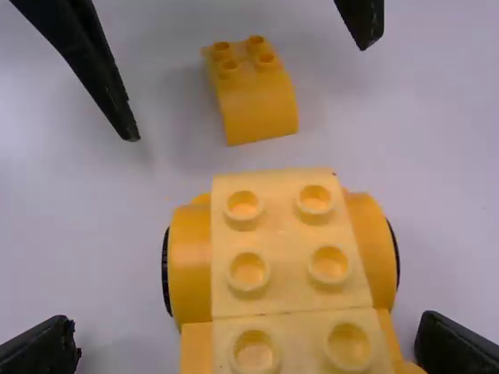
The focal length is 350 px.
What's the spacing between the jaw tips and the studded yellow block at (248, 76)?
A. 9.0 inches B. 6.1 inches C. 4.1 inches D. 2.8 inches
C
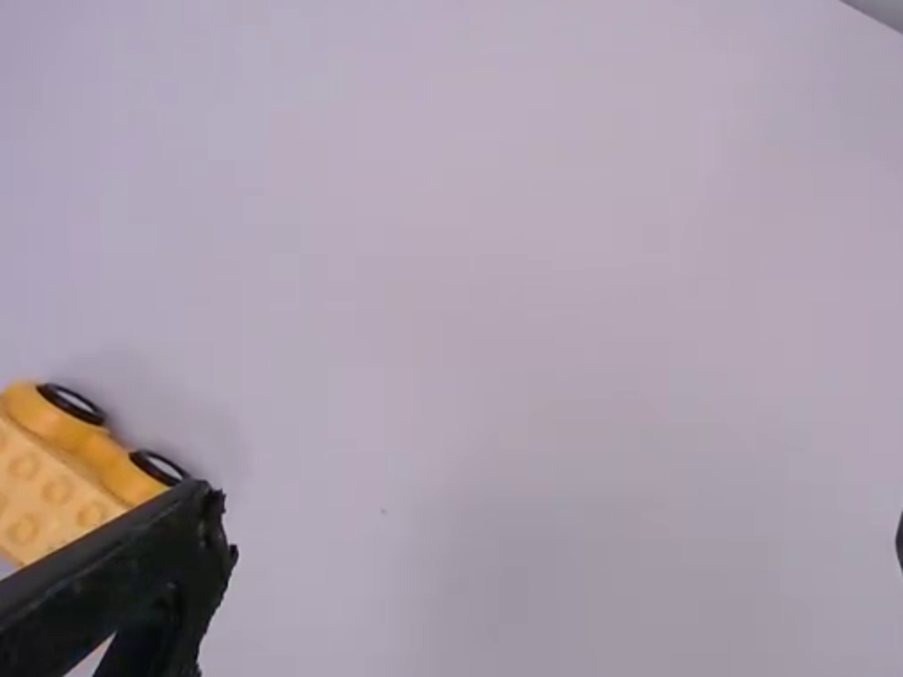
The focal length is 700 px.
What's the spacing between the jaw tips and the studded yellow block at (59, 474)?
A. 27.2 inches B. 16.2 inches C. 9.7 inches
C
